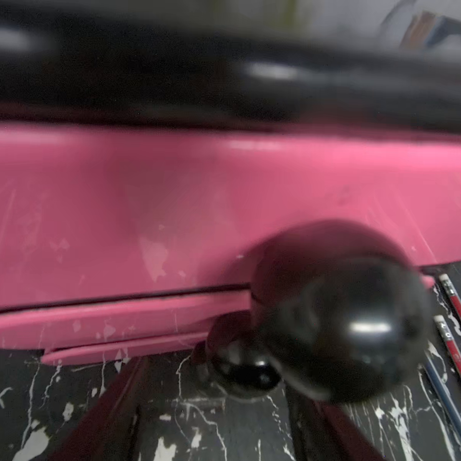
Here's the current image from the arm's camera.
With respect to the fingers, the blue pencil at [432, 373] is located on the right.
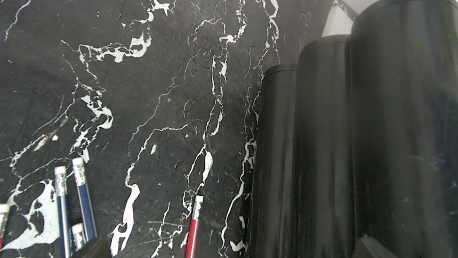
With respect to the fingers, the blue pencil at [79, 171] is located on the left.
